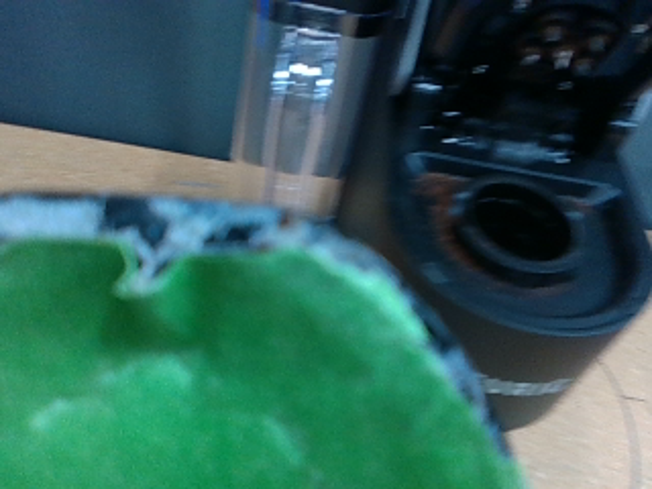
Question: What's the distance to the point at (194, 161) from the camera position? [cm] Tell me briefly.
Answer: Depth: 65.6 cm.

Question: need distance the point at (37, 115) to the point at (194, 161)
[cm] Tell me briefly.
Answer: Roughly 16.5 cm.

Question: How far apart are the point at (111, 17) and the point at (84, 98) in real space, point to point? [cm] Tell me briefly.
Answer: roughly 9.6 cm

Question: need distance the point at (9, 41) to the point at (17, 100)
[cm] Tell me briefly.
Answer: 6.4 cm or so.

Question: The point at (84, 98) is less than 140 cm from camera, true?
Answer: Yes.

